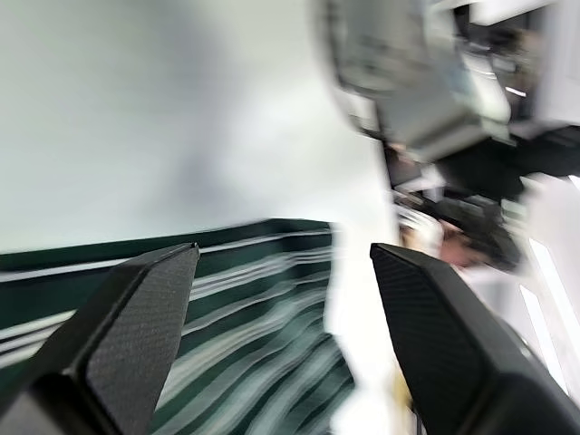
The depth at the spot at (266, 238) is 23 cm.
Looking at the spot at (187, 362) and the spot at (256, 333), what sits nearer the lens is the spot at (187, 362).
A string stretched from the spot at (17, 351) to the spot at (256, 333) would measure 14 cm.
